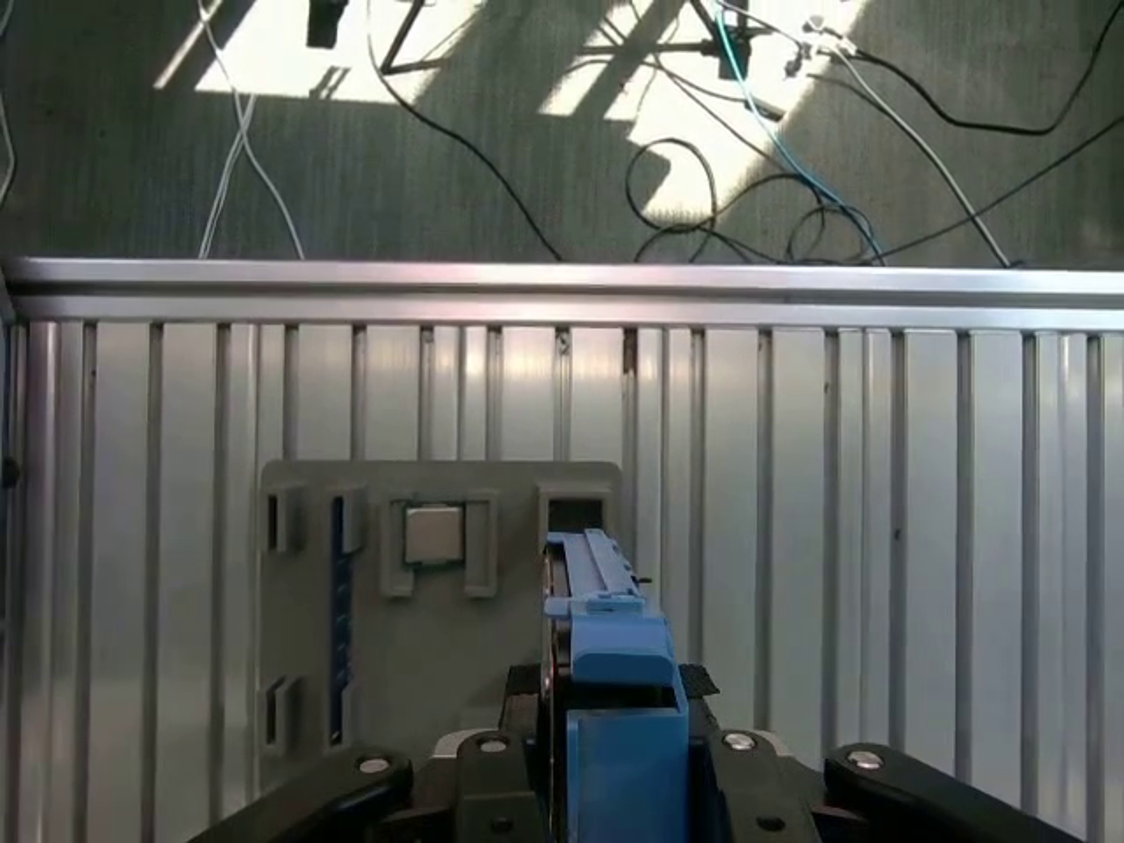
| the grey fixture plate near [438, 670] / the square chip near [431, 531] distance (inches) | 3.2 |
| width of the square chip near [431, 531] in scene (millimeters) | 32 |
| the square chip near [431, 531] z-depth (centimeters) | 38.9 |
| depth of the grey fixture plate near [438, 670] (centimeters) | 39.6 |
